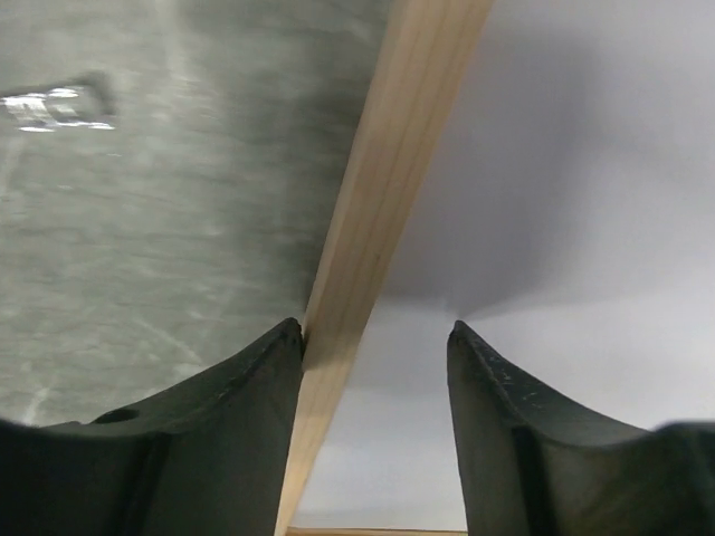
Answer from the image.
[request] closer one? the point at (190,304) / the point at (174,44)
[reply] point at (174,44)
[request] How far from the camera would you say the point at (269,124) is (meters)?
[reply] 0.12
[request] Is it the point at (496,504) or the point at (637,256) that's closer to the camera?
[reply] point at (496,504)
[request] Between the point at (58,206) and the point at (190,304), what's the distance (meters)?
[reply] 0.05
